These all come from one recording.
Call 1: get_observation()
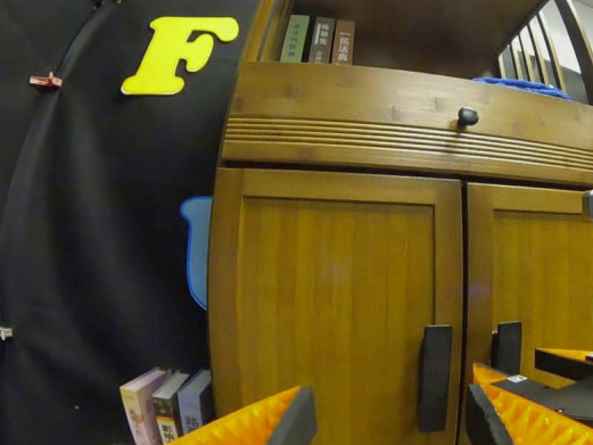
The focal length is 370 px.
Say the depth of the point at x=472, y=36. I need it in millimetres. roughly 744 mm
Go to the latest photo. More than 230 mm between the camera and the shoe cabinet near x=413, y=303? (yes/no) yes
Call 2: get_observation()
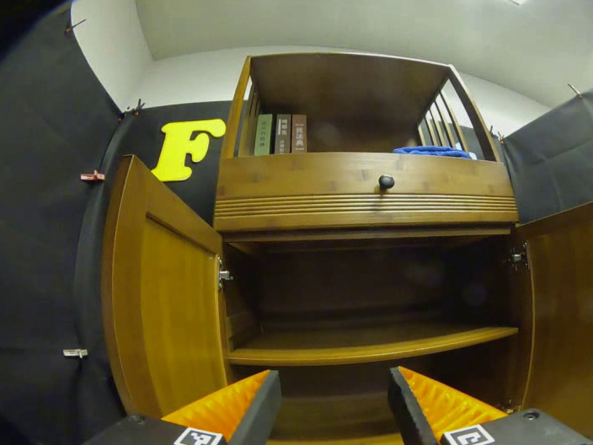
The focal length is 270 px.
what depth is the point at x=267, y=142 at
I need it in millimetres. roughly 741 mm
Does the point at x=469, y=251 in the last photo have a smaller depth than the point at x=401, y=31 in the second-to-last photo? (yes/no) yes
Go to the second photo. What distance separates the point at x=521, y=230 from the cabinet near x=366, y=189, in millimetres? roughly 306 mm
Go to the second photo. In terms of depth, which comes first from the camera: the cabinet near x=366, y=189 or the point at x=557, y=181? the cabinet near x=366, y=189
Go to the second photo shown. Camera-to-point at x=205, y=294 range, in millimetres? roughly 320 mm
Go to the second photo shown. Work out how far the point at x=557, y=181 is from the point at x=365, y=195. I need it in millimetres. roughly 1137 mm
